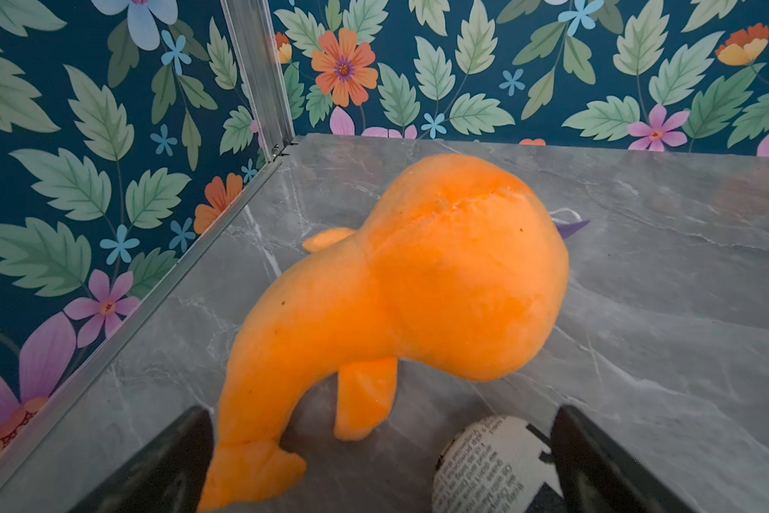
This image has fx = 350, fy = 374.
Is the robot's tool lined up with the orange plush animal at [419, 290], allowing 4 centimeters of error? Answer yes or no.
Yes.
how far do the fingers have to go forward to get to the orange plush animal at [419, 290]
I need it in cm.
Looks like 7.3 centimeters.
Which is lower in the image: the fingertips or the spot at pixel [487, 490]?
The spot at pixel [487, 490] is lower in the image.
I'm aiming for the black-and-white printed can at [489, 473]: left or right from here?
That's right.
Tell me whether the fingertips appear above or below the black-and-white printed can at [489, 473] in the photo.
The fingertips appear above the black-and-white printed can at [489, 473] in the photo.
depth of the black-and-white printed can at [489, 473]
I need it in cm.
The camera is 14.3 centimeters from the black-and-white printed can at [489, 473].
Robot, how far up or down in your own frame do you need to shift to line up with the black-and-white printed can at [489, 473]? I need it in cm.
About 6.2 centimeters down.
